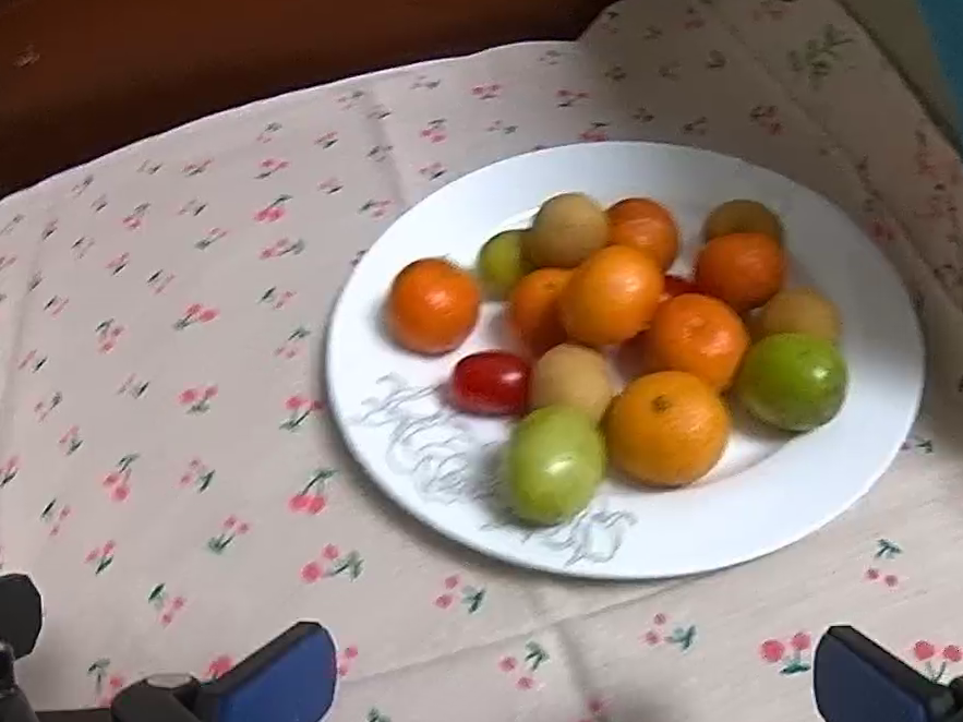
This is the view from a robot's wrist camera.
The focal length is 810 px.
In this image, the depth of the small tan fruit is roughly 23.7 cm.
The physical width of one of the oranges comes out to 3.6 cm.
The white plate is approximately 20.3 cm in width.
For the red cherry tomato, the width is 2.6 cm.
